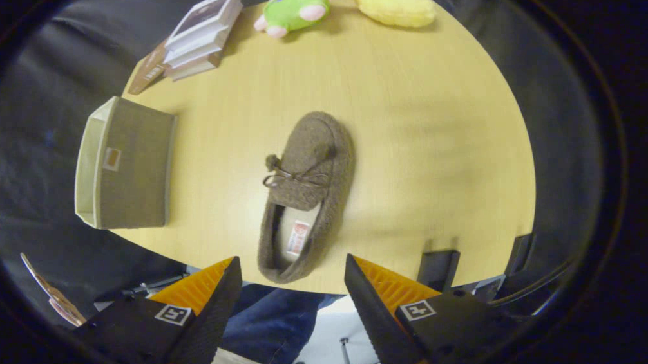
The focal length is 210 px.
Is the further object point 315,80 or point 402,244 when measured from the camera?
point 315,80

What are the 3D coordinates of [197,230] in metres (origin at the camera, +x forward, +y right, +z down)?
(0.331, -0.231, 0.104)

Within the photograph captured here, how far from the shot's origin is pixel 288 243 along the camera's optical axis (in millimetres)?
255

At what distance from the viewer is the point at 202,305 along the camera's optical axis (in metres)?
0.071

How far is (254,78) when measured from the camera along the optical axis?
1.126 ft

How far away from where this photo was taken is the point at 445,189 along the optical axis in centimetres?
26.8

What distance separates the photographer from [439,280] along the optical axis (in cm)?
21.2

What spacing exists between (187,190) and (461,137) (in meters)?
0.489

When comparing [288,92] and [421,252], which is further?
[288,92]

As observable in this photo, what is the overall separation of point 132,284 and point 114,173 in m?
1.047

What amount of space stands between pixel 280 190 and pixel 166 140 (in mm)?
335

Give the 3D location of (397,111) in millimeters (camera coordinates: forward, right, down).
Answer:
(292, 114, -121)

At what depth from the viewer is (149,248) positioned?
36.4 cm

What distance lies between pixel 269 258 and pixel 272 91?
0.308m

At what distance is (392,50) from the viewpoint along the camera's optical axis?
0.306 m

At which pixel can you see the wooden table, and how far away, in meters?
[425,134], 0.282 meters

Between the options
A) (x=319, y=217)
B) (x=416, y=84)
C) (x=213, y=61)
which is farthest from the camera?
(x=213, y=61)

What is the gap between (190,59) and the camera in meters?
0.337
